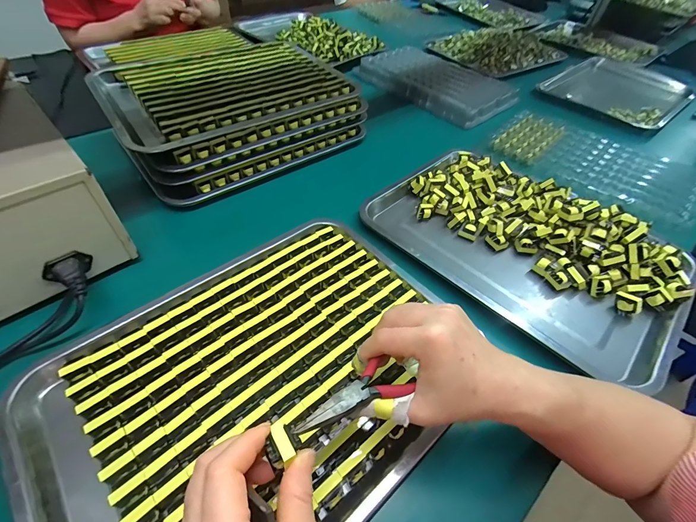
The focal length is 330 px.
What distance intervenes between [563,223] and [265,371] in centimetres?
41.9

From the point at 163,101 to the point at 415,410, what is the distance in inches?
21.67

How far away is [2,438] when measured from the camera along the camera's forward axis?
10.67 inches

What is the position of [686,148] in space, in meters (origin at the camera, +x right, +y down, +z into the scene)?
(0.678, -0.226, 0.667)

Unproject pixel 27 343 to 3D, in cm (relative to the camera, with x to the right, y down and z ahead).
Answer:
(-32.9, 8.5, 34.1)

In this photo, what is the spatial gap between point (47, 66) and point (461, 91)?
37.26 inches

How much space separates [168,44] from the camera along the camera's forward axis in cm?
82.7

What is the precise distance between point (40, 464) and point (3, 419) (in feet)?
0.17

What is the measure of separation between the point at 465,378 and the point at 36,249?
41.4 centimetres

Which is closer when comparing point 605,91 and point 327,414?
point 327,414

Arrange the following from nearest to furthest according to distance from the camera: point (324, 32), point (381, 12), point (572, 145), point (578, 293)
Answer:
point (578, 293)
point (572, 145)
point (324, 32)
point (381, 12)

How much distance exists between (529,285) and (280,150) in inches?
17.03

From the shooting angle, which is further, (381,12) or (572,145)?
(381,12)

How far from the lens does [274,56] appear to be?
640 millimetres

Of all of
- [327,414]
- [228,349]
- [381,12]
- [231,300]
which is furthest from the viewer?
[381,12]

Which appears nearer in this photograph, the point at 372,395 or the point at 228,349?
the point at 372,395

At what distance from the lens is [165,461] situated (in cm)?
26.4

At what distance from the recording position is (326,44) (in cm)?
88.4

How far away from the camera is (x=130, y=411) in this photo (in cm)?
28.9

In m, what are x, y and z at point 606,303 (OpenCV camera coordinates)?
(0.320, 0.052, 0.411)

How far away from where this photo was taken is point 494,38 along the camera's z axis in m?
0.95

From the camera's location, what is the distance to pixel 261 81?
22.95 inches

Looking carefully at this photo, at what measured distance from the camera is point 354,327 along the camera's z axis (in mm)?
354
